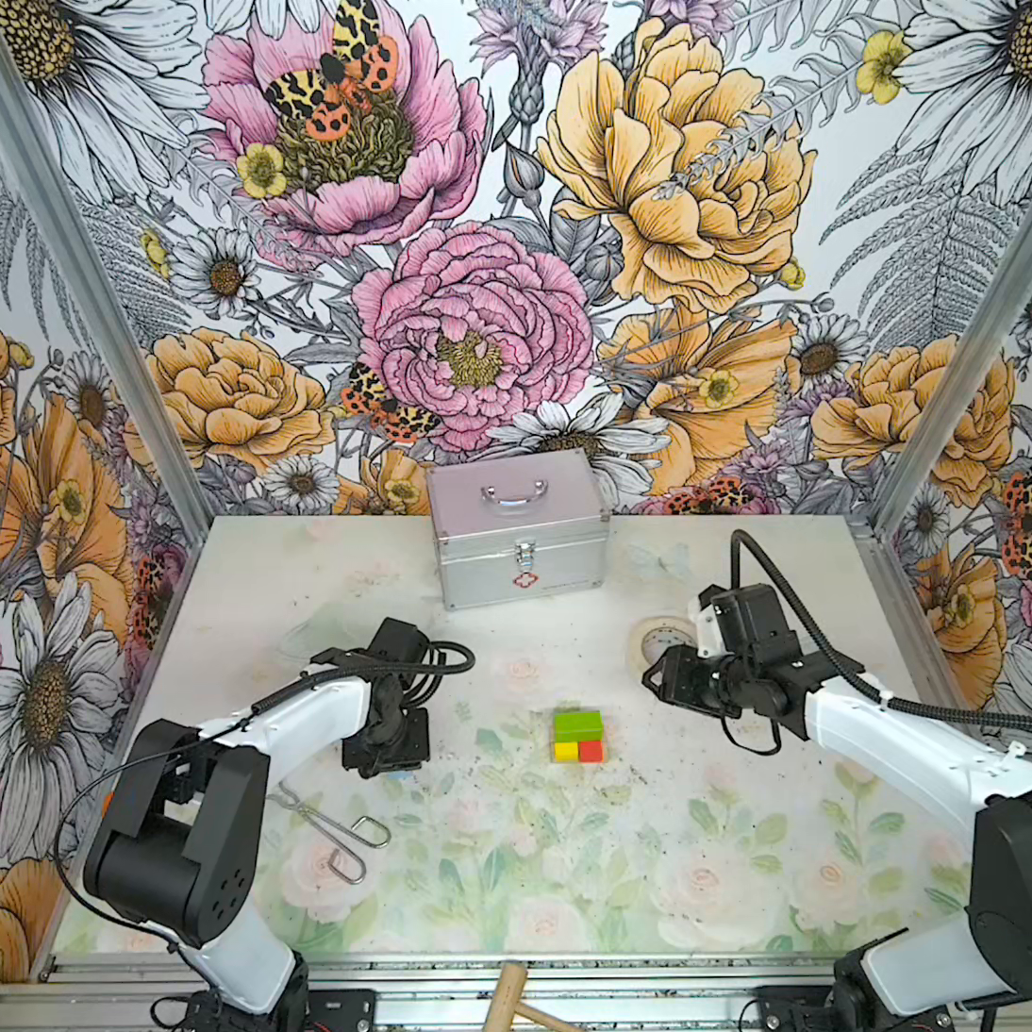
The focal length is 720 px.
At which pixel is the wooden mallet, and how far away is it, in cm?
(505, 1005), 75.0 cm
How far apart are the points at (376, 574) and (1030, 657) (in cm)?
93.0
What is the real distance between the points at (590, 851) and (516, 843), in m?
0.09
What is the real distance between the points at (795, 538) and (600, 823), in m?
0.64
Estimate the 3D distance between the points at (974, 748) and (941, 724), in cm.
3.5
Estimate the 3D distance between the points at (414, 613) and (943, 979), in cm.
77.4
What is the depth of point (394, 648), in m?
0.77
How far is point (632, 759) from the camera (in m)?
0.95
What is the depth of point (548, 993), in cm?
78.8
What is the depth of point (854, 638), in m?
1.09
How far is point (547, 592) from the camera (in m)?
1.12
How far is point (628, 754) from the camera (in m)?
0.96
